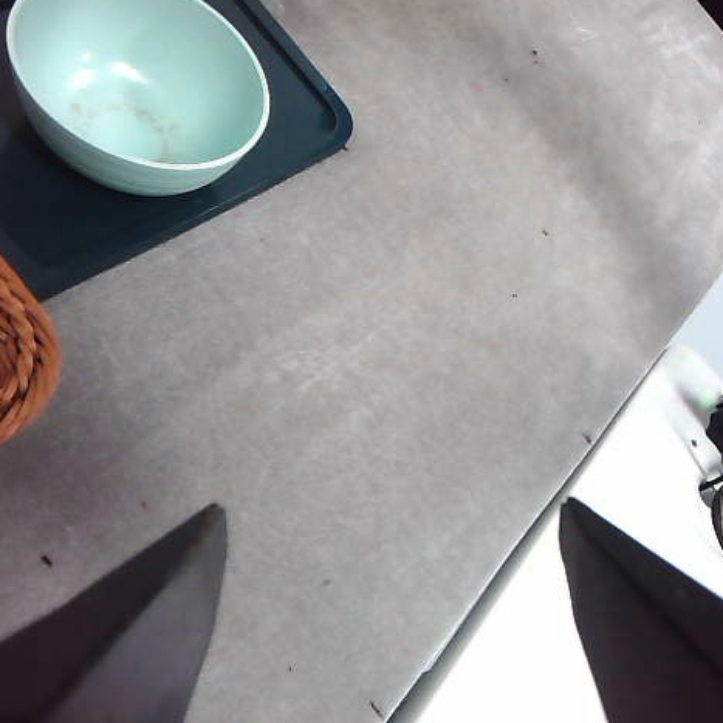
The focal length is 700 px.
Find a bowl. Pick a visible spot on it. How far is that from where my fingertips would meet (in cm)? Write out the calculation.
Where the fingertips would meet: pixel (401, 521), depth ~ 12.3 cm
Bowl: pixel (141, 87), depth ~ 40.0 cm
Forward = object depth - fingertip depth = 40.0 - 12.3 = 27.7 cm
Right of the fingertips ~ -14.5 cm
Down from the fingertips ~ -18.0 cm
Total distance = sqrt(forward**2 + right**2 + down**2) = sqrt(27.7**2 + (-14.5)**2 + (-18.0)**2) = 36.1 cm
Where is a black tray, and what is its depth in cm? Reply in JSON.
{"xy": [59, 226], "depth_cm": 34.3}
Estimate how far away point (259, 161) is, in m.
0.421
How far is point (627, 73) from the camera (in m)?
0.688
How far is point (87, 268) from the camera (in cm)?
34.0
